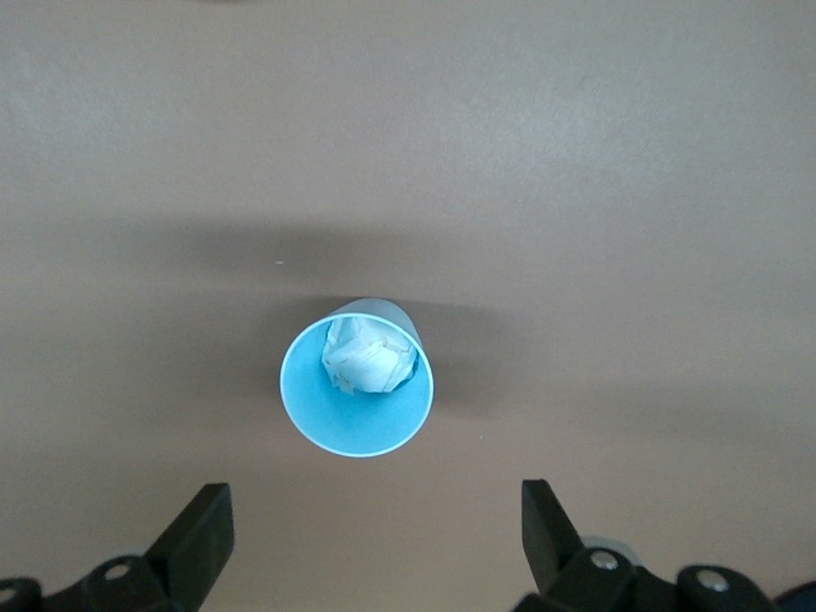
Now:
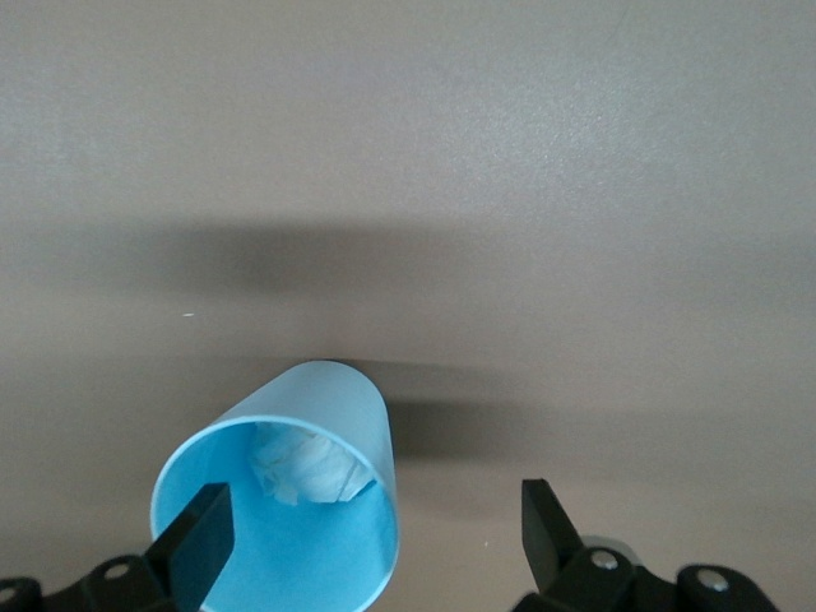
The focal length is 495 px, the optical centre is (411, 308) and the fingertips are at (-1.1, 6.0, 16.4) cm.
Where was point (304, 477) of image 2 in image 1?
[361, 373]
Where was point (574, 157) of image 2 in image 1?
[552, 163]
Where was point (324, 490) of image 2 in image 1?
[375, 381]
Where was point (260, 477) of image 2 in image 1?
[331, 374]
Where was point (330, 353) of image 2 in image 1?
[376, 294]
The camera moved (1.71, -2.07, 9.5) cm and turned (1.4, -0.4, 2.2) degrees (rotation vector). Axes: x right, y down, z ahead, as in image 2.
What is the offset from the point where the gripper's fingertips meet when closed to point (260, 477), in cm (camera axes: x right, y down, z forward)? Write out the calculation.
Match in image 1: (331, 374)
Lens distortion: small
Without the rotation = (331, 374) rotated by (-1.4, 0.4, -2.2) degrees = (337, 389)
Parallax in y = 389 - 477 = -88 px
Pixels from centre = 389 - 308 = 81 px
Depth = (focal length × move down - pixels from centre × move ahead) / parallax = (495 × (-2.07) - 81 × 9.5) / (-88) = (-1024.65 - 769.5) / (-88) = -1794.15 / (-88) = 20.4 cm
Right of the camera = (x - centre x) × depth / focal length = (260 - 411) × 20.4 / 495 = -6.2 cm
Down from the camera = (y - centre y) × depth / focal length = (477 - 308) × 20.4 / 495 = 7.0 cm
Offset = (right, down, depth) - fingertips = (-6.2, 7.0, 20.4) - (-1.1, 6.0, 16.4) = (-5.1, 1.0, 4.0) cm
Between the fingers? no
